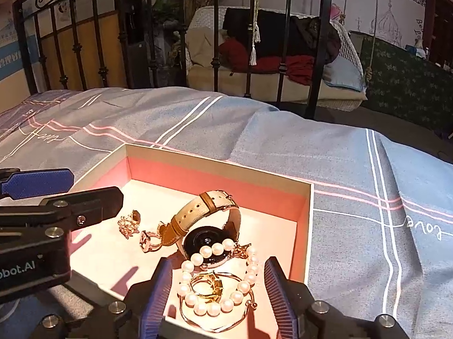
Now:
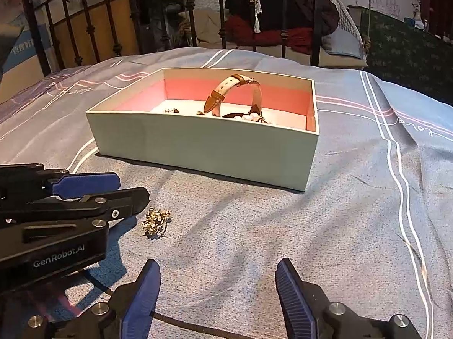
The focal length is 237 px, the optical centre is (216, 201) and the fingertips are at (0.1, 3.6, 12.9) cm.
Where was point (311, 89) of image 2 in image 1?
[308, 191]
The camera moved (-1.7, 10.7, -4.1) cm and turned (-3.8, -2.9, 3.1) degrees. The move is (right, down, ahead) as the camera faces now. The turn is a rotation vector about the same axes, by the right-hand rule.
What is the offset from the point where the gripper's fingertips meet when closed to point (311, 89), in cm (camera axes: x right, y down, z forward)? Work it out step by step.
Same point in image 1: (308, 191)
Lens distortion: too large to triangulate
Depth by eye ≈ 22.4 cm
Right of the camera ≈ 10.5 cm
Down from the camera ≈ -12.5 cm
From the fingertips = (right, down, depth) - fingertips = (10.5, -12.5, 22.4) - (0.1, 3.6, 12.9) = (10.4, -16.1, 9.5) cm
Is that point where the fingertips would close? no
